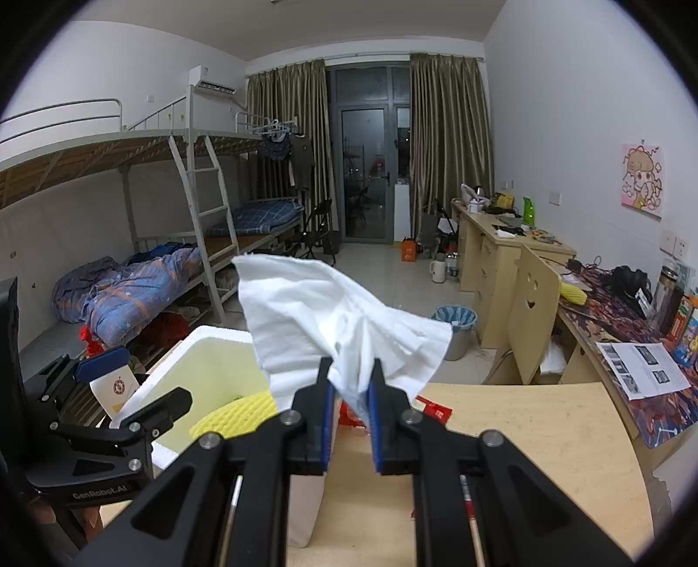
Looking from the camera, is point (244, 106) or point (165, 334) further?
point (244, 106)

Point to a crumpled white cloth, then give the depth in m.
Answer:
(332, 314), 0.128 m

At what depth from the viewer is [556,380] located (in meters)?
0.641

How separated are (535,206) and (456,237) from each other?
99.6 cm

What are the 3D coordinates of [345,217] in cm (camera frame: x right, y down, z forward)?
(-6.2, -112.6, 368.2)

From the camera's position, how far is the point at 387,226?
11.649ft

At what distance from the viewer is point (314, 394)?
0.092m

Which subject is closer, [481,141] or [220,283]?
[220,283]

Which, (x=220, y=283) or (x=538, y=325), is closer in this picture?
(x=538, y=325)

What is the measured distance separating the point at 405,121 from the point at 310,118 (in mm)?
1249

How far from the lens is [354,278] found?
8.747 ft

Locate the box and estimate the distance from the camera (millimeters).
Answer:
(210,349), 275 millimeters

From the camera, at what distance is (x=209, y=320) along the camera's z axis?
1973 millimetres

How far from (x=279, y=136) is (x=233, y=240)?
1334 mm

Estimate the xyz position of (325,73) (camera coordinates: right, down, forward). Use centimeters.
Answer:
(-32.7, -304.3, 268.7)

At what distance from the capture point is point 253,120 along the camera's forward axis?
10.087 ft

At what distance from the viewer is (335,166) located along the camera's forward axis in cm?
332.4

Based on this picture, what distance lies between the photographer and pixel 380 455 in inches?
2.56

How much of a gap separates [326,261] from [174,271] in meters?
1.986
